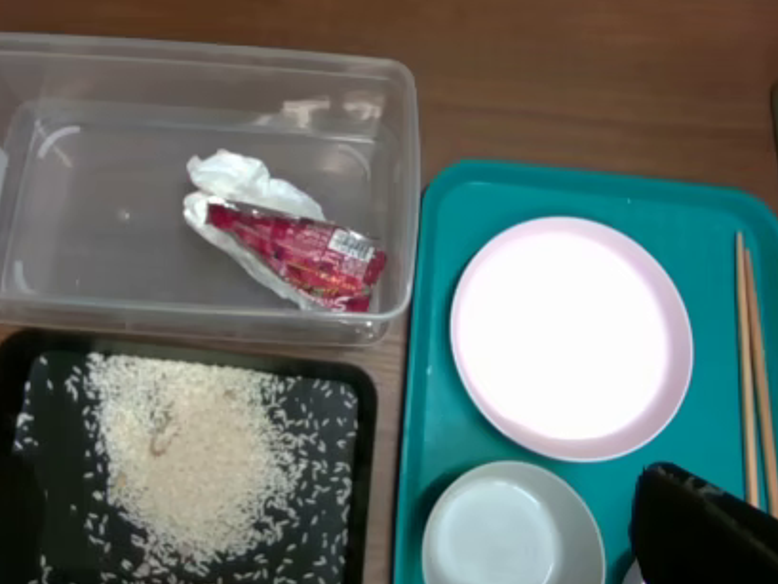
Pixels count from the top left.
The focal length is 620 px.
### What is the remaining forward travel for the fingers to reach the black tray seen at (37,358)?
31.5 cm.

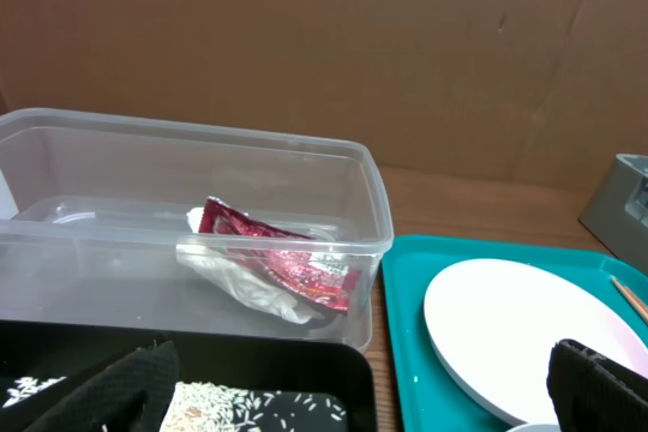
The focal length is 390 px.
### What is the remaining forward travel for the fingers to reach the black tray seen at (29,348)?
10.4 cm.

